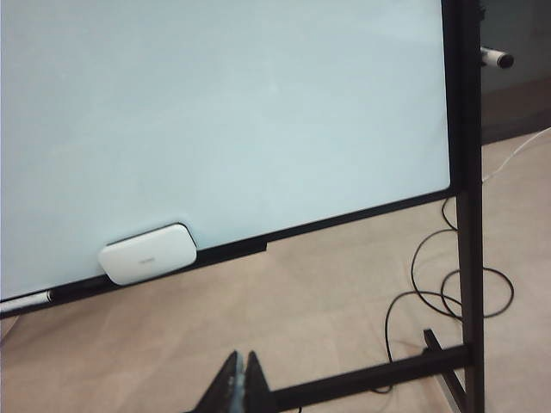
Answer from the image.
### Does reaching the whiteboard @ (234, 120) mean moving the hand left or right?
left

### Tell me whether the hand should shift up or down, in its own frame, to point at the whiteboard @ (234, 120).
down

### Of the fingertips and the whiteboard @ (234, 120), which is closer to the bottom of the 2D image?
the fingertips

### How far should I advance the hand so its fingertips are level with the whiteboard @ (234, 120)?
around 41.1 centimeters

